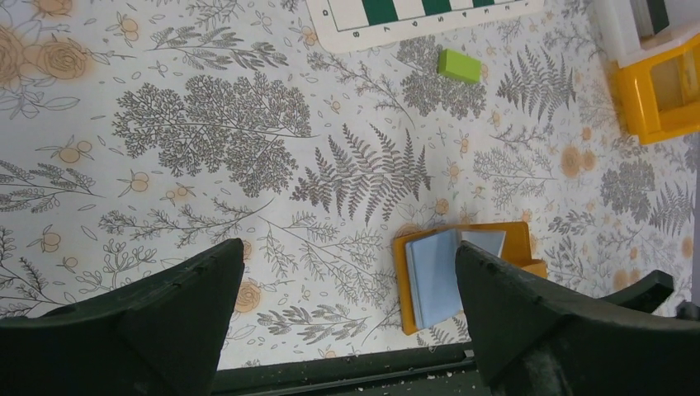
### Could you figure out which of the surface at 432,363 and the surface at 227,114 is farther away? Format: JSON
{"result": "surface at 432,363"}

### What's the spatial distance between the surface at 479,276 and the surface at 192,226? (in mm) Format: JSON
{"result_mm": 238}

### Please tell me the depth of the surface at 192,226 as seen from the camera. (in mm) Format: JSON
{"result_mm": 284}

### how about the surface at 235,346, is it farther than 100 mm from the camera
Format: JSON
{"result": true}

